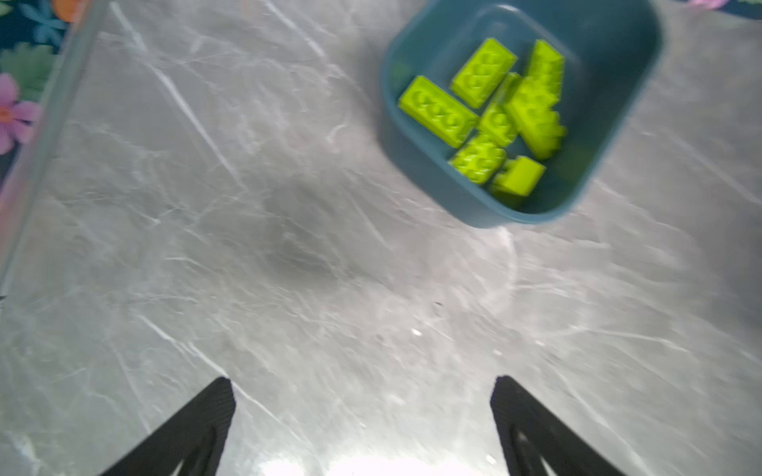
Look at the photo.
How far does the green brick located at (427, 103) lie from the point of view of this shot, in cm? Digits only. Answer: 24.1
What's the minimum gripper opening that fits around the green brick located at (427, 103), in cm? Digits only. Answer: 3.6
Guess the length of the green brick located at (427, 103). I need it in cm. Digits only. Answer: 6.7
